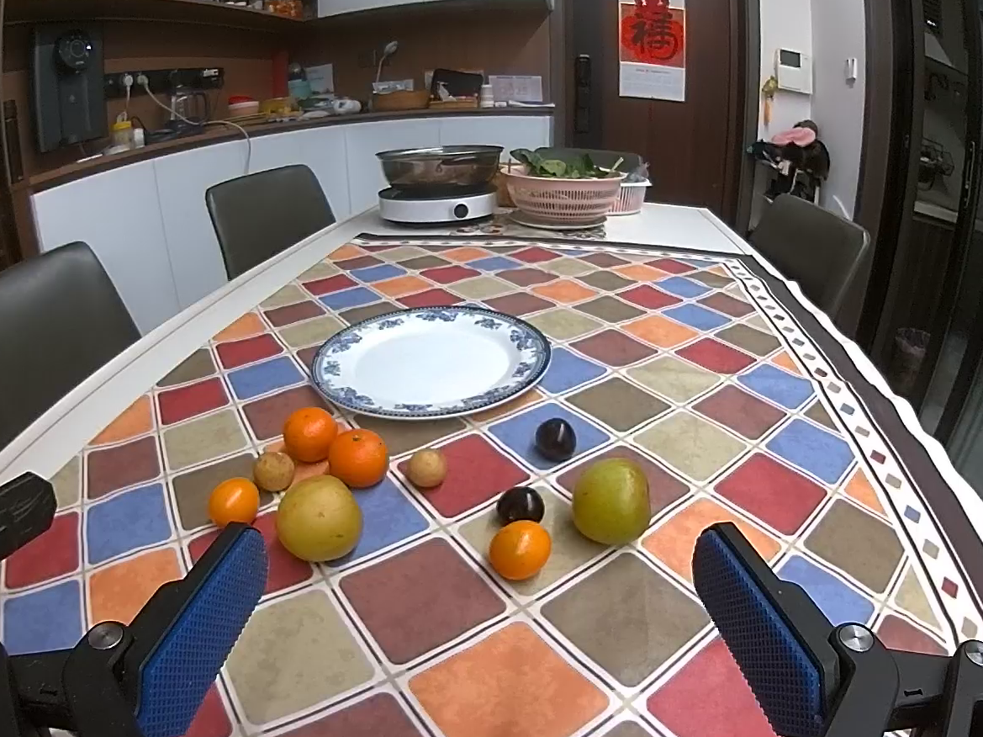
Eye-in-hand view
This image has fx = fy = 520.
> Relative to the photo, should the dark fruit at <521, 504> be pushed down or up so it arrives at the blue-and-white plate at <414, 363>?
up
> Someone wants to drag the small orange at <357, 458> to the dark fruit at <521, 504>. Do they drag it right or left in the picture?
right
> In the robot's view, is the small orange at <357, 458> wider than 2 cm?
yep
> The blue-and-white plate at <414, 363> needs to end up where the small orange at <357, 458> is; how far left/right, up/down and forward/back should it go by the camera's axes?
left: 1.6 cm, down: 6.2 cm, back: 16.0 cm
